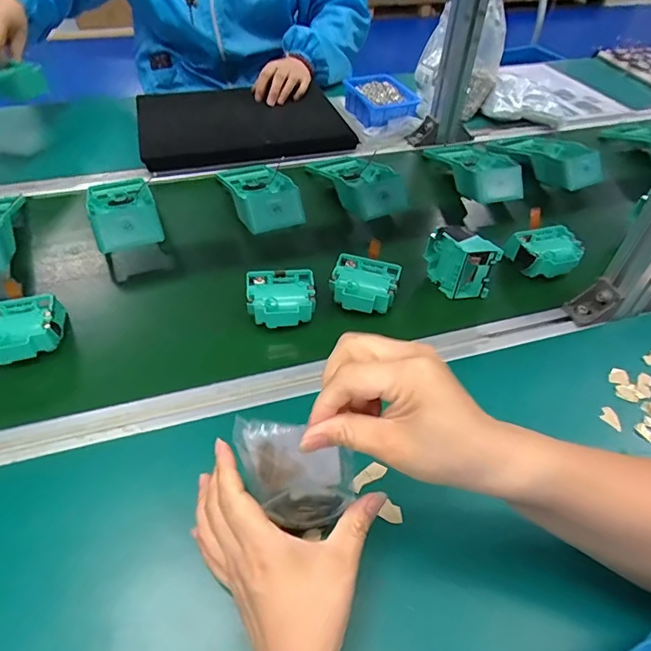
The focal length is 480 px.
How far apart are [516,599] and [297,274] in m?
0.36

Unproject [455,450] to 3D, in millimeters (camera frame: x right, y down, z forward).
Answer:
(72, 69, 263)

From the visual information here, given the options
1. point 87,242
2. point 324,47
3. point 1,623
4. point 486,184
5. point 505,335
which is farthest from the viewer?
point 324,47

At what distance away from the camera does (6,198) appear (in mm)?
647

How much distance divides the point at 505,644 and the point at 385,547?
11.0 cm

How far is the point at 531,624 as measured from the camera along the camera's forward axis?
1.191 feet

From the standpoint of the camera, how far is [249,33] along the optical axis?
3.125 feet

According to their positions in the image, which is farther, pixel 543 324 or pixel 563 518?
pixel 543 324

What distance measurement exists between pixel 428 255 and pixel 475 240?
6.8cm

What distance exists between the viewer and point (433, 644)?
35.4cm

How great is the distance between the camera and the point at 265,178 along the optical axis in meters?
0.70

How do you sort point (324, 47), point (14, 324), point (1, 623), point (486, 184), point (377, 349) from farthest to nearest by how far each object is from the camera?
point (324, 47) > point (486, 184) > point (14, 324) > point (1, 623) > point (377, 349)

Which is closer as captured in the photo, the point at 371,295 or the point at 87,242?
the point at 371,295

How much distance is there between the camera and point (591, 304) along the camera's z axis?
0.55m

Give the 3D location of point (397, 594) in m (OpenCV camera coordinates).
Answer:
(0.056, 0.208, 0.368)

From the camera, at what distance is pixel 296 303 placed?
1.658ft

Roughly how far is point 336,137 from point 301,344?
427mm

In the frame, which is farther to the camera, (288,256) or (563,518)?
(288,256)

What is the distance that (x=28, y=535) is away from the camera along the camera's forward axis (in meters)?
0.37

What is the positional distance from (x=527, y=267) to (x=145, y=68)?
948 mm

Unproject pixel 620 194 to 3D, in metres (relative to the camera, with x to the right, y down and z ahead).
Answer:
(0.453, -0.201, 0.730)

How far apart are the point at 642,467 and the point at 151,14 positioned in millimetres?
1127

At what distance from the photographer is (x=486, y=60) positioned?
91.3cm
